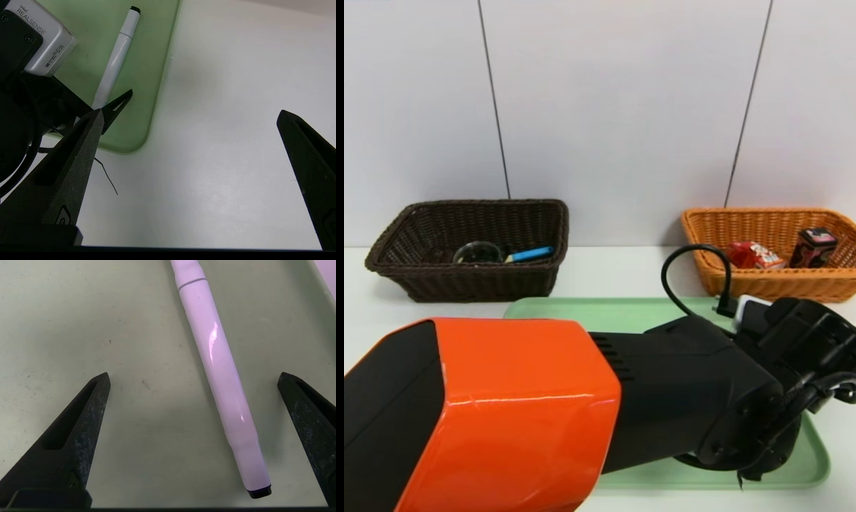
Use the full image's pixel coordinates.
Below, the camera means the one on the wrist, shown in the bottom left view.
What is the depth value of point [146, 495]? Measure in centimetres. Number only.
13.0

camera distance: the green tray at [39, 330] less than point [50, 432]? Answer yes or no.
no

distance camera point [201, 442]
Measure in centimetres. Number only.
12.8

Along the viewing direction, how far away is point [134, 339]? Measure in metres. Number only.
0.131

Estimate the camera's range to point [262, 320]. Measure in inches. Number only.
4.9

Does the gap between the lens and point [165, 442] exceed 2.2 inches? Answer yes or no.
yes

